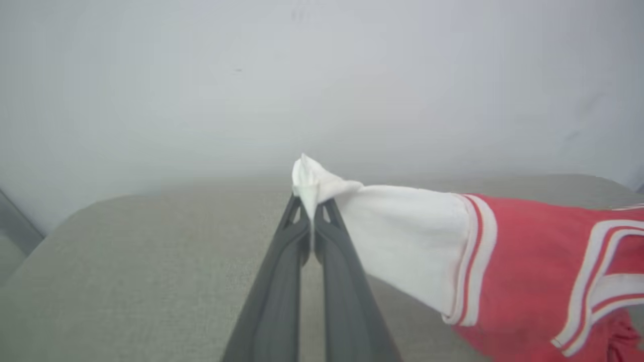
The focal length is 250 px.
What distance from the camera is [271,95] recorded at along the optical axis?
0.483 m

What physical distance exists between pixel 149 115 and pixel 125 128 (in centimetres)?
6.4

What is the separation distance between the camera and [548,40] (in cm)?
46.5

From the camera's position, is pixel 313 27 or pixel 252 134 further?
pixel 252 134

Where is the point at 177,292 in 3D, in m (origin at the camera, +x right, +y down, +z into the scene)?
(-0.160, 0.134, 0.271)

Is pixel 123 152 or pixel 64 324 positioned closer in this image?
pixel 64 324

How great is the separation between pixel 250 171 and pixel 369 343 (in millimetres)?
558

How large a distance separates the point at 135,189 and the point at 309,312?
1.816 feet

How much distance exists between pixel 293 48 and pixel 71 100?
1.453 feet

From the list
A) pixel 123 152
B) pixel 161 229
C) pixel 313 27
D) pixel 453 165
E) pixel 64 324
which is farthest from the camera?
pixel 453 165

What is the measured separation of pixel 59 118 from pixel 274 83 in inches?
17.39

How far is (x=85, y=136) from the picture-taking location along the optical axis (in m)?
0.496

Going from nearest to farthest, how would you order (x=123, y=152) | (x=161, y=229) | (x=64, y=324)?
(x=64, y=324) → (x=161, y=229) → (x=123, y=152)

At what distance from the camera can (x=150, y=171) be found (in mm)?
558

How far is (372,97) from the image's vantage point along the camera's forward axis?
0.503m

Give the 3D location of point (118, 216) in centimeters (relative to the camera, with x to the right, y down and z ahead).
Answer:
(-31.4, 6.8, 37.3)

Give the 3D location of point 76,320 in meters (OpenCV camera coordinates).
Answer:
(-0.256, 0.156, 0.241)

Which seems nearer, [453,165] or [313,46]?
[313,46]

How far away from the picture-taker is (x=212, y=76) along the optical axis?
0.455m

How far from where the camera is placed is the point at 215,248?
0.323 m

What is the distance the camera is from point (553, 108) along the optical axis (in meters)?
0.553

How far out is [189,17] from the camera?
1.306 ft

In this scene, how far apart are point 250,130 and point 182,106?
13.7cm
